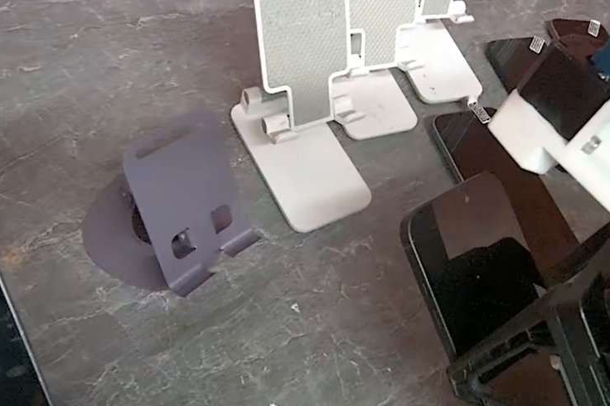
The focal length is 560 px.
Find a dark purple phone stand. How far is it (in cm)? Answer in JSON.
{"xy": [167, 219], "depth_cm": 29.6}
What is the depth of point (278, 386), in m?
0.314
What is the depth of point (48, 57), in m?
0.404
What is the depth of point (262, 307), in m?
0.338
